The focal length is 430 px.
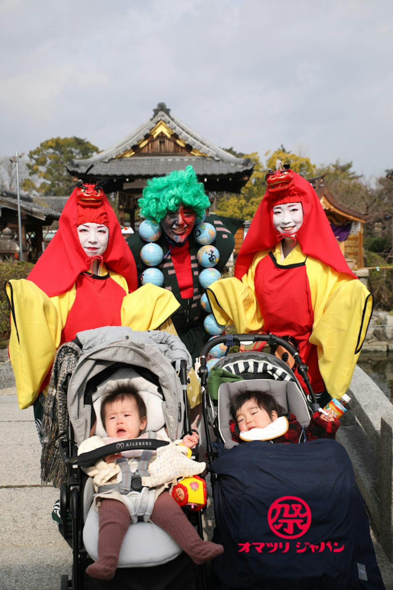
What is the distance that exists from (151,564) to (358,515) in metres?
0.97

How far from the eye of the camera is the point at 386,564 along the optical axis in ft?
8.29

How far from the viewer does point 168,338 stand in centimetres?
290

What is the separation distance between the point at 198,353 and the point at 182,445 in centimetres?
149

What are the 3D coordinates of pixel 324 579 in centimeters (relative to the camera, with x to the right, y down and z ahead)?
(55, 122, 186)

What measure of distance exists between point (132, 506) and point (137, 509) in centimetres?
3

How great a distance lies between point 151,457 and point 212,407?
2.23 ft

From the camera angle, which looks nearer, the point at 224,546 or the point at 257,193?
the point at 224,546

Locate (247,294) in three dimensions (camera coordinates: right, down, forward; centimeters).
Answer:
(39, -1, 331)

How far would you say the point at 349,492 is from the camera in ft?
6.61

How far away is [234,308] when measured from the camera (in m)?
3.30

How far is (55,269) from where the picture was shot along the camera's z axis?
9.82 ft

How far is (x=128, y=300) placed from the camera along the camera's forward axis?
3.12m

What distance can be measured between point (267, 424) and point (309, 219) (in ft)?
4.82

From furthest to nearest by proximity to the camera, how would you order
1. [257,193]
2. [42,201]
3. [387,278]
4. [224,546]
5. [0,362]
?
[42,201], [257,193], [387,278], [0,362], [224,546]

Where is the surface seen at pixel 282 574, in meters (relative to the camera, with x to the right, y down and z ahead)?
(0.37, 1.20, 1.86)

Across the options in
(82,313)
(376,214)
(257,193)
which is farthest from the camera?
(257,193)

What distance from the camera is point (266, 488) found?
1999mm

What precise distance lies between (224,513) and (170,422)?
585 millimetres

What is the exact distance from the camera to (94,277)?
3.13m

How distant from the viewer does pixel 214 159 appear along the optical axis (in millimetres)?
15148

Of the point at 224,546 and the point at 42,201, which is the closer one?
the point at 224,546

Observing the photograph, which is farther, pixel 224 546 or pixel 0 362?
pixel 0 362
